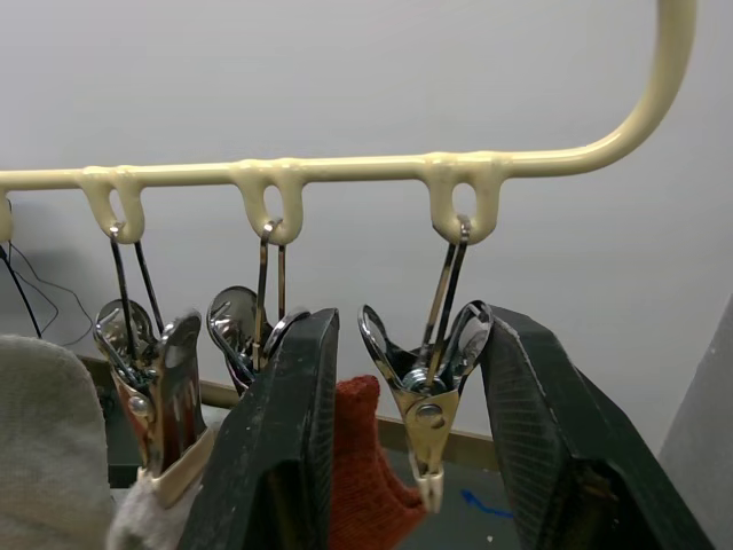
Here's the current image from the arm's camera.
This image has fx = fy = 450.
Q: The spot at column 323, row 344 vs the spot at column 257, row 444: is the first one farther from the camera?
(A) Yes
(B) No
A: (A)
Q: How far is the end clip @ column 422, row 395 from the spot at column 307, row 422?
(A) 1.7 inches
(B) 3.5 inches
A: (A)
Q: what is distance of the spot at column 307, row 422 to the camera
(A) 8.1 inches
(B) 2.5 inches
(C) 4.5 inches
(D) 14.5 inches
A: (B)
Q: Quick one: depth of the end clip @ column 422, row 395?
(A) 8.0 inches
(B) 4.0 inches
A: (B)
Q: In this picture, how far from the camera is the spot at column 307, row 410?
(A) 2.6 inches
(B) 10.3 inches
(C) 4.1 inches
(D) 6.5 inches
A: (A)
